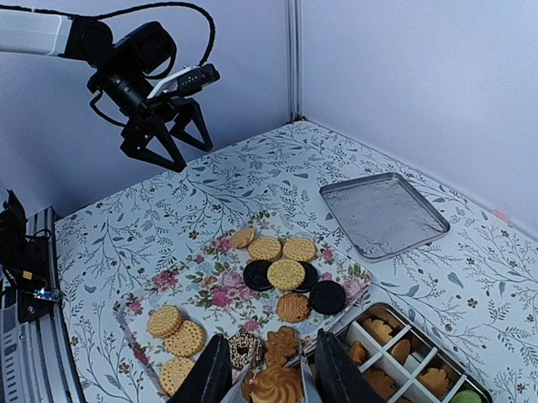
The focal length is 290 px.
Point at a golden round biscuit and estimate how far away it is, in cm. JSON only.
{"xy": [287, 273], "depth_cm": 35.7}
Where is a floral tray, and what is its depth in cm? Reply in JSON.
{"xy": [206, 285], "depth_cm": 37.1}
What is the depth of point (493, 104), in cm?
39.3
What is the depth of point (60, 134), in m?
0.491
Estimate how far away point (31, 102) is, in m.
0.418
